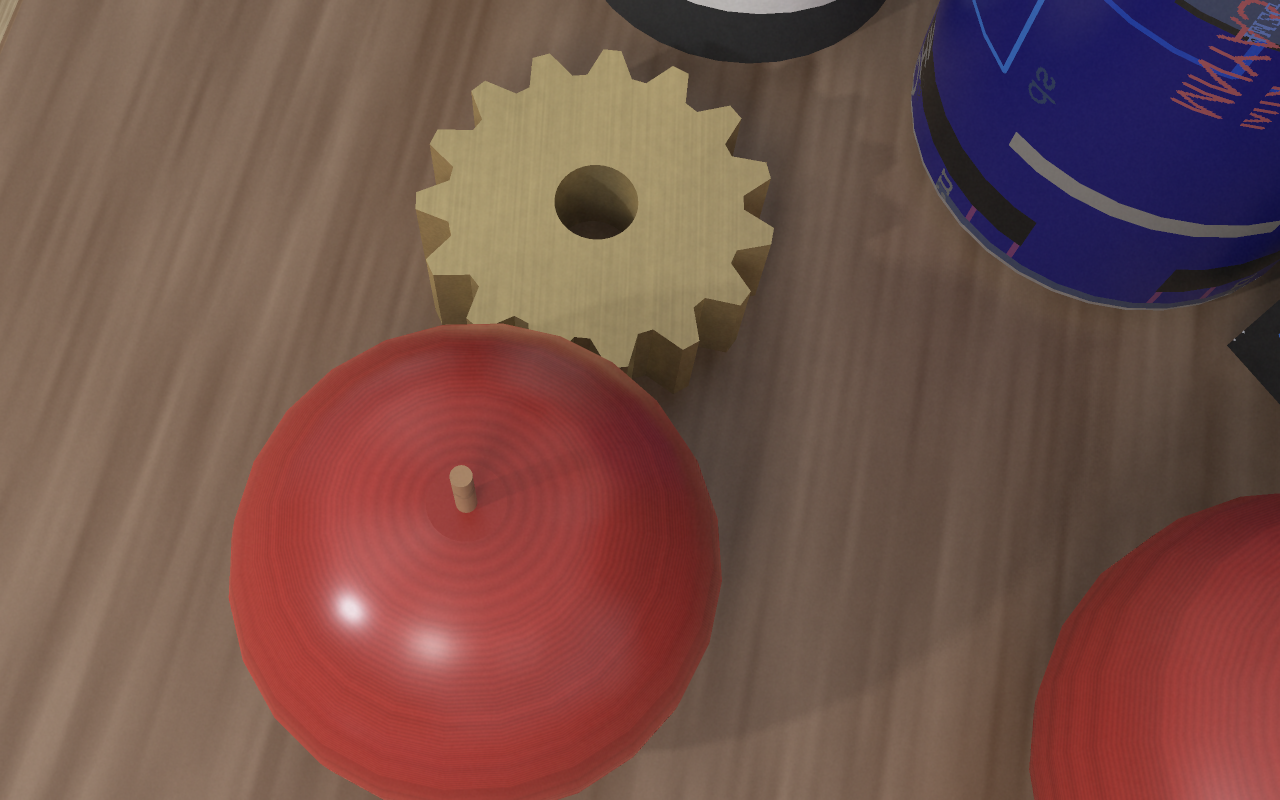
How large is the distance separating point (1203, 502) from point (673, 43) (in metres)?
0.121

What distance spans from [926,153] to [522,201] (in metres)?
0.072

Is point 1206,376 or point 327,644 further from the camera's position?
point 1206,376

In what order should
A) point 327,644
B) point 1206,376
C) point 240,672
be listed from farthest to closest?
point 1206,376
point 240,672
point 327,644

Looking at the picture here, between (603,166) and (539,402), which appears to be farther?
(603,166)

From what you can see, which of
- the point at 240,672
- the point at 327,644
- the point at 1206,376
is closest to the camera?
the point at 327,644

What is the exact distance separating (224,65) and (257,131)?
0.015m

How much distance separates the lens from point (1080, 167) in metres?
0.209

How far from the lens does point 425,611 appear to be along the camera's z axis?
0.529ft

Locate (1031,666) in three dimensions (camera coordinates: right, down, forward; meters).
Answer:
(0.061, 0.042, 0.222)

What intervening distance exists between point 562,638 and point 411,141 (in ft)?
0.379

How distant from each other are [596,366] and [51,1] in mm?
140

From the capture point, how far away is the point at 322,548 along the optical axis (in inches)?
6.50

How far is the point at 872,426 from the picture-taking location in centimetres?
23.5

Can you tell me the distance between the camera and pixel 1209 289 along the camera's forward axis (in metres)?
0.235

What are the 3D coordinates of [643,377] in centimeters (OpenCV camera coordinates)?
(0.1, -0.4, 23.5)

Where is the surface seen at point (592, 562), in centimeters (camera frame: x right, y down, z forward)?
(-0.6, 1.9, 16.6)

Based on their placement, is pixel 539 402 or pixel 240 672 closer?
pixel 539 402

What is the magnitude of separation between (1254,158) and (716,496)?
3.67 inches

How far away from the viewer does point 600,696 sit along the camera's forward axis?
168mm

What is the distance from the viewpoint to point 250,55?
253 mm

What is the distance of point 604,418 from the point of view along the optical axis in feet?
0.572

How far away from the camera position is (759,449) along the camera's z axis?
232 millimetres
